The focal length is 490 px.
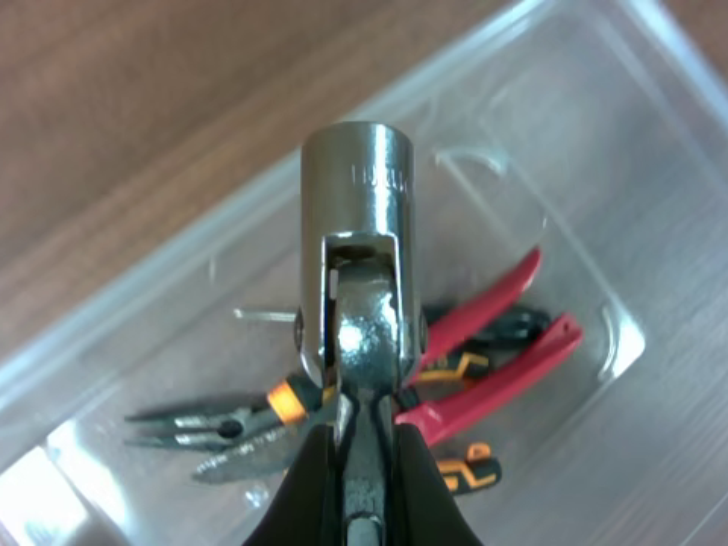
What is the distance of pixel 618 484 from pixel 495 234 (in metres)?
0.145

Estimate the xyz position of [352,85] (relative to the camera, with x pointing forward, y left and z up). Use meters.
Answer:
(0.245, 0.006, 0.093)

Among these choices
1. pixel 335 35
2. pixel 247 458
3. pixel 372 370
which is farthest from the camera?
pixel 335 35

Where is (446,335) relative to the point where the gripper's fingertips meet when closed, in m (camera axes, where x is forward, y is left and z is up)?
(0.108, -0.034, 0.008)

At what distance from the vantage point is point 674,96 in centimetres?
27.7

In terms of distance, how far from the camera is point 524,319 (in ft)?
0.714

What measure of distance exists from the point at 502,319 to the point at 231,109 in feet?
0.522

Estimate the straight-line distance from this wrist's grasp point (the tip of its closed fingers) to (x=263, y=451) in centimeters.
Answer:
13.1

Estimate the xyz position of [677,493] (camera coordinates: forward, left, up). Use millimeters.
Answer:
(257, -167, -118)

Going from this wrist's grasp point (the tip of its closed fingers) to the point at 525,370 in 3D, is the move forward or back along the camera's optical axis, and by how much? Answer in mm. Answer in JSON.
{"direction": "forward", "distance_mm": 111}

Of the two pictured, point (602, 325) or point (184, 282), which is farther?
point (602, 325)

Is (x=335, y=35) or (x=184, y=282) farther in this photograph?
(x=335, y=35)

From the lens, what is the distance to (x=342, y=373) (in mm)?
81

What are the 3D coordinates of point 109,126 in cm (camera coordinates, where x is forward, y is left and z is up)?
(22.4, 11.6, 6.7)

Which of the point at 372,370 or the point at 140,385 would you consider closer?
the point at 372,370

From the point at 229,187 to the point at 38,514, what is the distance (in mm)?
162

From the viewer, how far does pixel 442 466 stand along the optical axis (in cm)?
21.0

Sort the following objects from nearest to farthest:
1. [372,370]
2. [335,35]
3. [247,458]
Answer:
[372,370] < [247,458] < [335,35]

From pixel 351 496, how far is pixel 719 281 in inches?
11.23

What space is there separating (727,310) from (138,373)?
0.309 m

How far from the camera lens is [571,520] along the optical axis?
0.246 metres

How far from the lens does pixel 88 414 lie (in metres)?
0.212

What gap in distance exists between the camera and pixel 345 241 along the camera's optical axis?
0.084 m

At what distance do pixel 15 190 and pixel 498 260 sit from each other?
8.89 inches

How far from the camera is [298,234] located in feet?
0.768

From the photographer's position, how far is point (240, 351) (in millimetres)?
225

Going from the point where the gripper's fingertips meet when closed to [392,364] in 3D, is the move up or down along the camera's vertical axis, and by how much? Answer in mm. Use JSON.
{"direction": "up", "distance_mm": 19}
